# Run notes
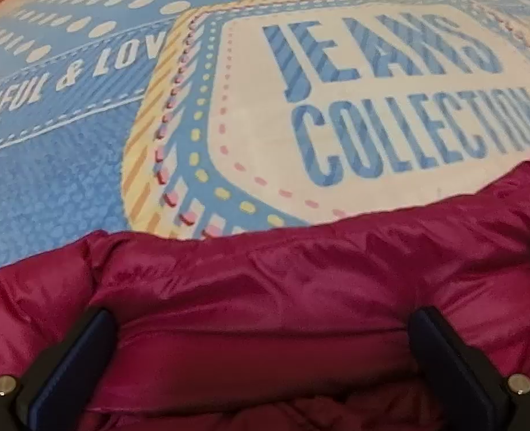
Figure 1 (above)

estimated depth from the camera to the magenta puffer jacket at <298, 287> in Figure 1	10.1 cm
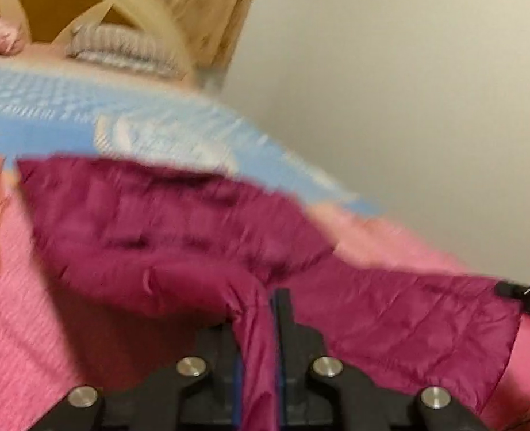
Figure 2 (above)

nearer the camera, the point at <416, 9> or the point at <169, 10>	The point at <416, 9>
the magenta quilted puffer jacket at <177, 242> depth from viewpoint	27.0 cm
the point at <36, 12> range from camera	129.9 cm
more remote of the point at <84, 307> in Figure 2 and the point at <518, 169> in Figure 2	The point at <518, 169> in Figure 2
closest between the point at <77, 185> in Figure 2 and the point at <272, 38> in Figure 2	The point at <77, 185> in Figure 2
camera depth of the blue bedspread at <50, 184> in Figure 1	16.1 cm
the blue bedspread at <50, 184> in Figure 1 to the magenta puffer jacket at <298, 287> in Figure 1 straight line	14.1 cm
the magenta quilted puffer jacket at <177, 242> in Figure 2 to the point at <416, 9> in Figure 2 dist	181.8 cm
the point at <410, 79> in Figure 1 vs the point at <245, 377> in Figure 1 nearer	The point at <245, 377> in Figure 1
